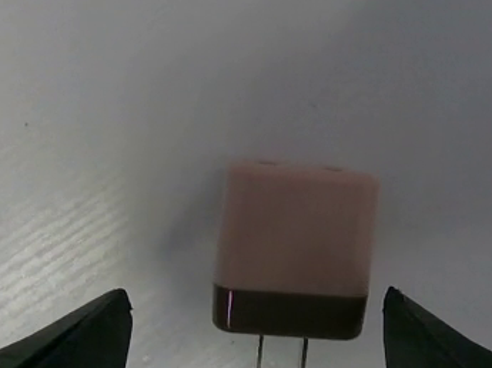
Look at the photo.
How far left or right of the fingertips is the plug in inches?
Right: 0.4 inches
